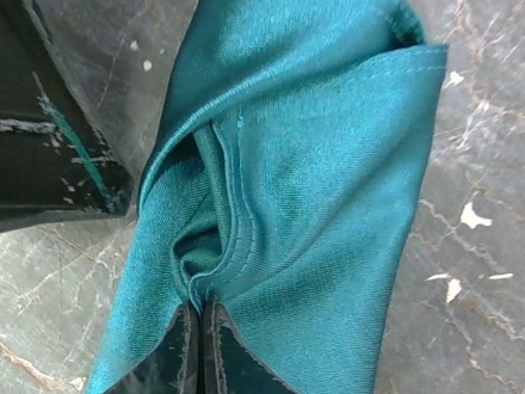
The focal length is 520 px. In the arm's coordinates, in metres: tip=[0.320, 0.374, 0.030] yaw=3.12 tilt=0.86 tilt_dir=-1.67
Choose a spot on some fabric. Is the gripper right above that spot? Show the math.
Fabric: at (283, 177)
Where the gripper would land: (198, 305)
Offset right in the image ≈ 0.022 m
Offset up in the image ≈ 0.038 m
Image right, in the arm's axes = (cos(yaw), sin(yaw)) = (cos(3.12), sin(3.12)) = (-1.000, 0.022)
Image up, in the arm's axes = (-sin(yaw), cos(yaw)) = (-0.022, -1.000)
Move = offset right × image right + offset up × image up = 0.022 × (-1.000, 0.022) + 0.038 × (-0.022, -1.000) = (-0.023, -0.038) m
Target = tip + move = (0.320, 0.374) + (-0.023, -0.038) = (0.297, 0.336) m
Distance to move = √((-0.023)² + (-0.038)²) = 0.044 m
Lined up (within 0.02 m)? 0.044 ≥ 0.02, so no
